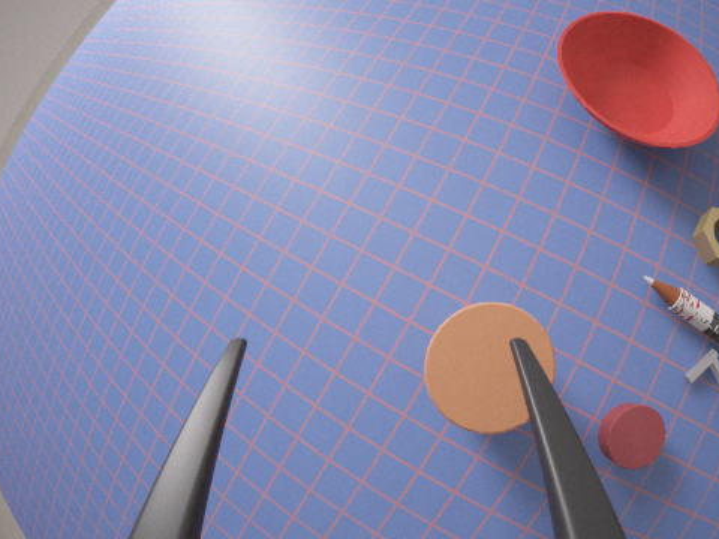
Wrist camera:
Seen from the camera, the spot at column 385, row 440 lies further off than the cylinder at column 484, row 367 by about 7 centimeters.
Seen from the camera, the spot at column 87, row 467 lies further off than the spot at column 574, row 116 by about 5 centimeters.
Seen from the camera, the spot at column 312, row 222 lies further off than the spot at column 577, row 169 by about 5 centimeters.
The bowl at column 640, row 80 lies at roughly 22 centimeters from the camera.
The spot at column 631, row 65 has a depth from the camera of 22 centimeters.
